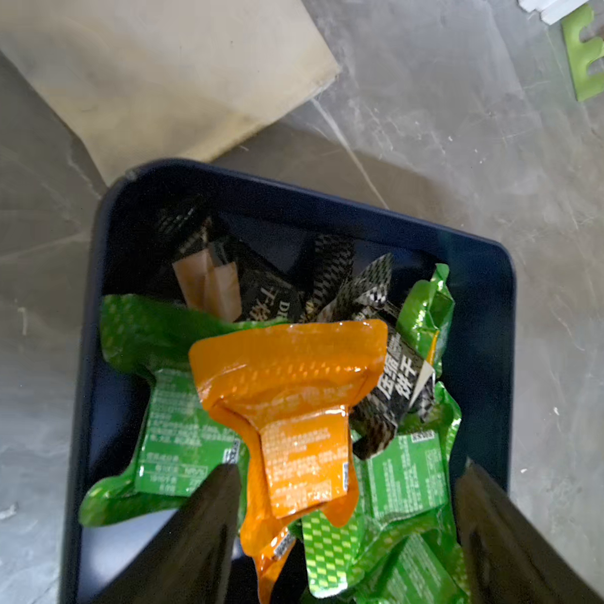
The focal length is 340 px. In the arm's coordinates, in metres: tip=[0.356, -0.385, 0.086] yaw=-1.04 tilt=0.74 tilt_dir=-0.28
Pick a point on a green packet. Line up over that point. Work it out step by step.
Green packet: pixel (150, 332)
Spot straight below the gripper: (292, 442)
Error right in the picture ~ -0.044 m
Error up in the picture ~ 0.038 m
Picture right, in the arm's axes = (cos(yaw), sin(yaw)) = (cos(-1.04), sin(-1.04)) = (0.506, -0.862)
Picture up, in the arm's axes = (-sin(yaw), cos(yaw)) = (0.862, 0.506)
Move = error right * picture right + error up * picture up = -0.044 * (0.506, -0.862) + 0.038 * (0.862, 0.506) = (0.010, 0.057) m
New position = tip + move = (0.356, -0.385) + (0.010, 0.057) = (0.366, -0.328) m
Length of the move = sqrt(0.010**2 + 0.057**2) = 0.058 m
Lined up already (within 0.02 m)? 0.058 >= 0.02, so no
